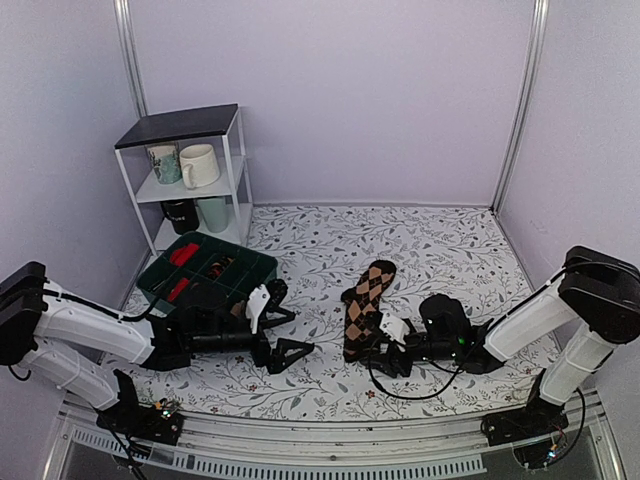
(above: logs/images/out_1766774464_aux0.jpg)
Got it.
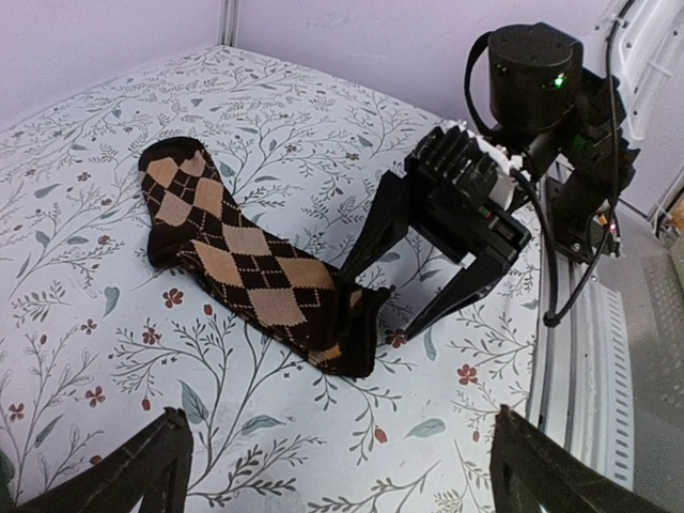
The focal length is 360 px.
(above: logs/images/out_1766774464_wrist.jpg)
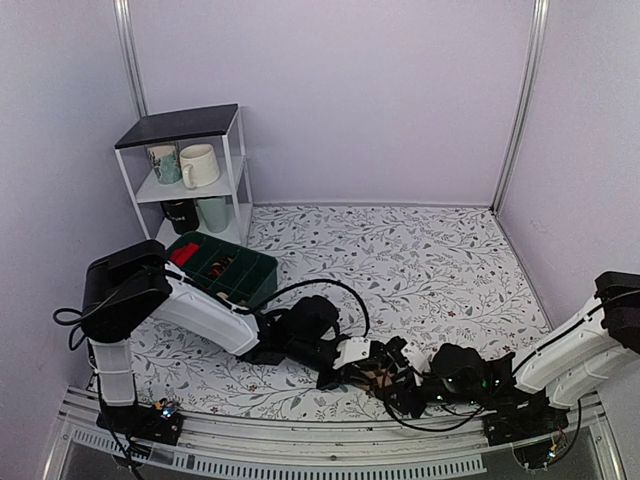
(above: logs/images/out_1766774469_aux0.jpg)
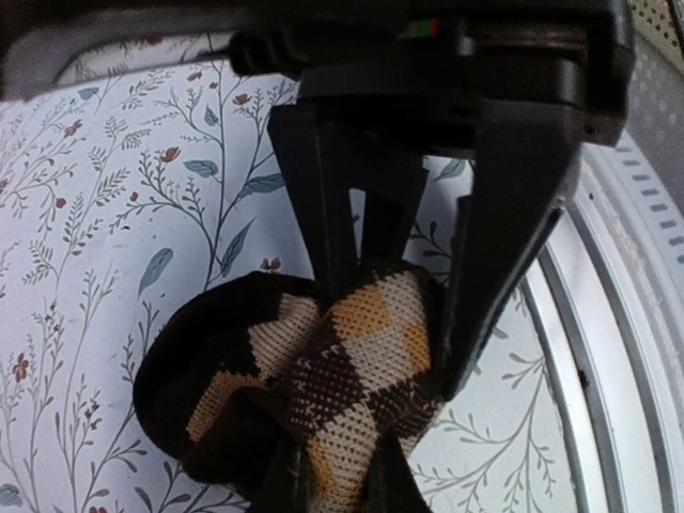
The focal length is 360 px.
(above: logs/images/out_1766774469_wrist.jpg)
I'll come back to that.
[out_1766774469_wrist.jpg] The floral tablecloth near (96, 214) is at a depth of 17.0 centimeters.
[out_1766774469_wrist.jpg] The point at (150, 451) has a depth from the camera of 11.2 centimeters.
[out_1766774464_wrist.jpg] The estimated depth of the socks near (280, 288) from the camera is 26.4 centimeters.
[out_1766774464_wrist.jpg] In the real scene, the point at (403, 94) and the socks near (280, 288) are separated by 56.3 centimeters, point to point.
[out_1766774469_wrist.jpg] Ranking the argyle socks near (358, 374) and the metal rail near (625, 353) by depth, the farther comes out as the metal rail.
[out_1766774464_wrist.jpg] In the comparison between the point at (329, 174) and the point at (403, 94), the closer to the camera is the point at (329, 174).
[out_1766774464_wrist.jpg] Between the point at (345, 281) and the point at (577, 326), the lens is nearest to the point at (345, 281).
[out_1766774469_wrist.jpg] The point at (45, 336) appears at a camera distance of 13.6 centimeters.
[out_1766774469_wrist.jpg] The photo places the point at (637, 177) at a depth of 16.1 centimeters.
